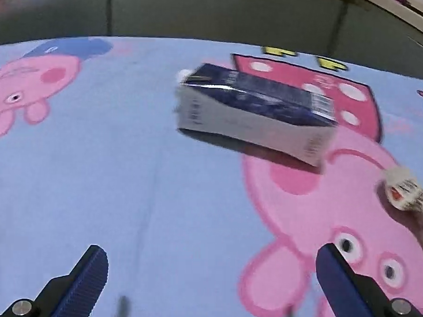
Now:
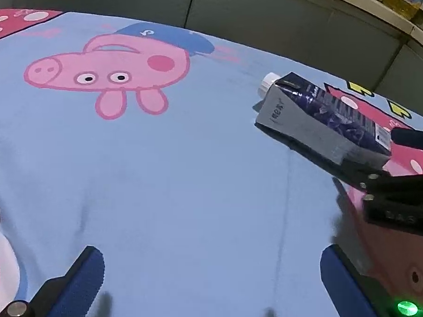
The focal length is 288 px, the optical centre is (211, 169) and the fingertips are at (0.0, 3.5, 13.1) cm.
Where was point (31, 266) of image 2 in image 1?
out of view
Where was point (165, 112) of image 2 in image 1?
[46, 119]
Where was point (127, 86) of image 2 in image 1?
[19, 104]
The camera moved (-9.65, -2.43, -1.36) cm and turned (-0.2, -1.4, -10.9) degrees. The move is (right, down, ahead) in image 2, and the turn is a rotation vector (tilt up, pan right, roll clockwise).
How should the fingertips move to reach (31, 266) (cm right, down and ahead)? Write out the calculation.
Same point in image 1: out of view, so can't triangulate
Depth ≈ 14.2 cm
Right of the camera ≈ -10.9 cm
Down from the camera ≈ 5.9 cm
Offset = (right, down, depth) − fingertips = (-10.9, 5.9, 14.2) − (0.0, 3.5, 13.1) = (-10.9, 2.4, 1.1) cm
Between the fingers? no
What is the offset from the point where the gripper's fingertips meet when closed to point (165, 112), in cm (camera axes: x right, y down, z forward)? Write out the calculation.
Same point in image 1: (46, 119)
Lens distortion: too large to triangulate
Depth ≈ 25.4 cm
Right of the camera = (x − centre x) × depth ÷ focal length = (165 − 211) × 25.4 ÷ 288 = -4.1 cm
Down from the camera = (y − centre y) × depth ÷ focal length = (112 − 169) × 25.4 ÷ 288 = -5.0 cm
Offset = (right, down, depth) − fingertips = (-4.1, -5.0, 25.4) − (0.0, 3.5, 13.1) = (-4.1, -8.5, 12.3) cm
Between the fingers? no
